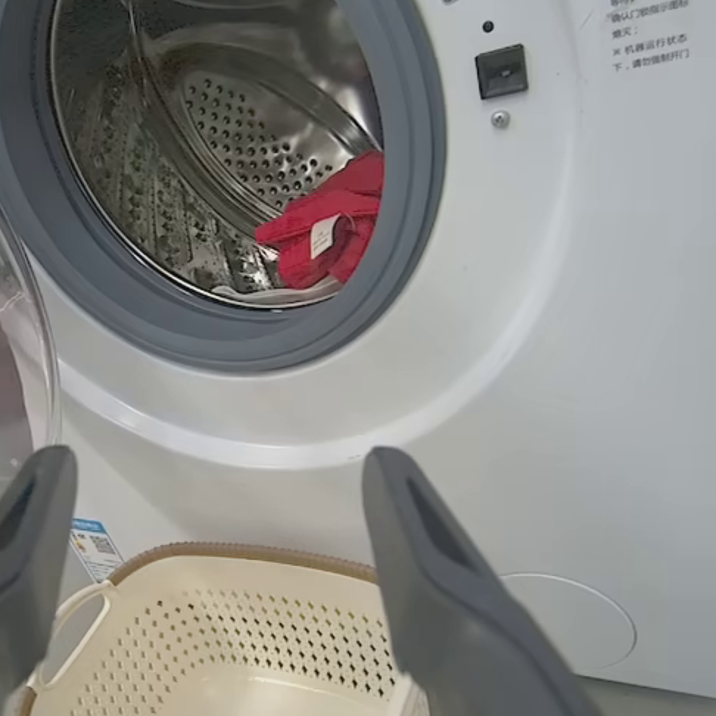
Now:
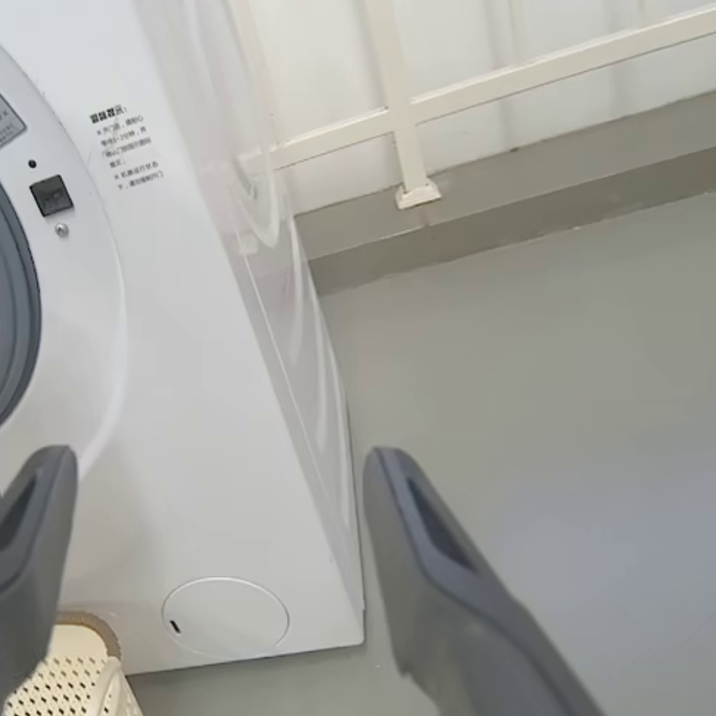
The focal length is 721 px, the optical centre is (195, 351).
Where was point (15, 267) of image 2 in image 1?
[422, 160]
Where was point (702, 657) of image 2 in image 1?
out of view
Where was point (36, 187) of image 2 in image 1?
[483, 59]
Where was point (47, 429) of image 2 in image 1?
[394, 363]
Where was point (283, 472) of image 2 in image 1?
[713, 474]
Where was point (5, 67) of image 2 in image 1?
out of view
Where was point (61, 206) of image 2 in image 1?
[510, 88]
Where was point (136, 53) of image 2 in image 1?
out of view
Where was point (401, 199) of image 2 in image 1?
out of view
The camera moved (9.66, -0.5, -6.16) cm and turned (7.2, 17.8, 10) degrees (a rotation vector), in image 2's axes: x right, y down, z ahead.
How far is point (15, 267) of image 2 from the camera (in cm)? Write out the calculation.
Same point in image 1: (422, 160)
Lens distortion: small
With the camera's turn undone = (422, 160) rotated by (-7.2, -17.8, -10) degrees = (163, 245)
Parallax in x = 163 - 15 = 148 px
Pixels from centre = 163 - 195 = -32 px
Depth = (focal length * move right - pixels from centre * move ahead) / parallax = (721 * 9.66 - (-32) * (-6.16)) / 148 = (6964.86 - 197.12) / 148 = 6767.74 / 148 = 45.7 cm
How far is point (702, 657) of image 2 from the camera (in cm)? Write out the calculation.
Same point in image 1: out of view, so can't triangulate
Depth by eye ≈ 49.0 cm
